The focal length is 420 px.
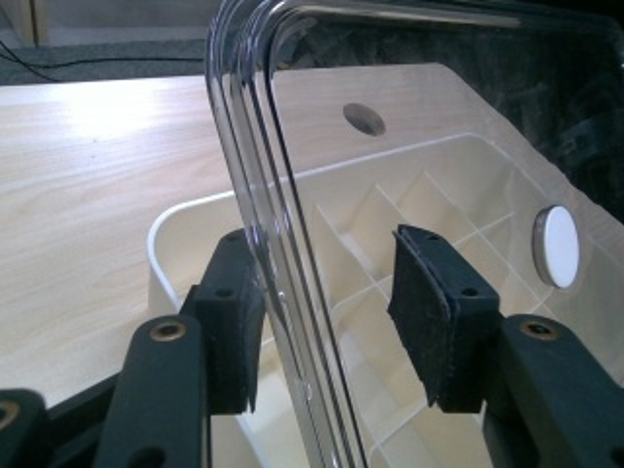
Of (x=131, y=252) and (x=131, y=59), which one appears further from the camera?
(x=131, y=59)

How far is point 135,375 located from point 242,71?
0.183ft

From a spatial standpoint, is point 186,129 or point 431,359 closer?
point 431,359

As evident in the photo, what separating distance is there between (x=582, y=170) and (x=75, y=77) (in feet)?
4.52

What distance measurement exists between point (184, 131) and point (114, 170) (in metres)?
0.07

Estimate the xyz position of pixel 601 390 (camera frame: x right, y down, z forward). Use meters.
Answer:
(0.038, 0.021, 0.058)

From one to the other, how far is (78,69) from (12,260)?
1.29 meters

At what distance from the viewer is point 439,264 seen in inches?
3.38

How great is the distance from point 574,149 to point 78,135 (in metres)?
0.32

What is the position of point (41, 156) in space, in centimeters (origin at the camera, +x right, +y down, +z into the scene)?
(-17.5, -5.0, 26.2)

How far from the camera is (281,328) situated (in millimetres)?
89

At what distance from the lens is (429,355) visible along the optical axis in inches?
3.19

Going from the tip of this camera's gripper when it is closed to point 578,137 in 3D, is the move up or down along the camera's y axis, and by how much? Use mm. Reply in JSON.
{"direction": "up", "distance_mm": 64}

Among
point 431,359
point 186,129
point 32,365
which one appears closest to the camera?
point 431,359

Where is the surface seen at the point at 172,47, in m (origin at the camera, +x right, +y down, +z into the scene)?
(-0.518, -0.692, 1.531)

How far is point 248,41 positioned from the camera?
0.260 ft

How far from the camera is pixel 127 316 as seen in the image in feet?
0.74

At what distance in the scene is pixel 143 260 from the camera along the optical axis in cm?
24.7

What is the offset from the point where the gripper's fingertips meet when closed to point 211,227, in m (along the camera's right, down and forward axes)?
(-0.055, -0.010, 0.098)

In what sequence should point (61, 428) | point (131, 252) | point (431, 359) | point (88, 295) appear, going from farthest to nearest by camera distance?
point (131, 252) > point (88, 295) > point (431, 359) > point (61, 428)

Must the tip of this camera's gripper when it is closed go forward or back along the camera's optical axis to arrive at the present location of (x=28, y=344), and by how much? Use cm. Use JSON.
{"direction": "forward", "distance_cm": 8.4}

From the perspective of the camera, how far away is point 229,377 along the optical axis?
75 millimetres

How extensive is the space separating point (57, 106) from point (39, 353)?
18.5 cm

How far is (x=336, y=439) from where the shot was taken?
0.299 ft

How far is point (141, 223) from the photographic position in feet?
0.86

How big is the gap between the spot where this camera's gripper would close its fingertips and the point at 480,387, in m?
0.05

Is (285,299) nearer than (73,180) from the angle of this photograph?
Yes
